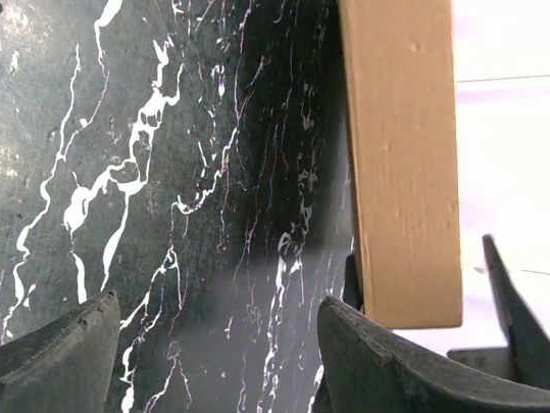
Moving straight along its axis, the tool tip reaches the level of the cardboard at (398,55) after 16.7 centimeters.
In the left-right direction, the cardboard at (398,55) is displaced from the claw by 10.4 centimeters to the right.
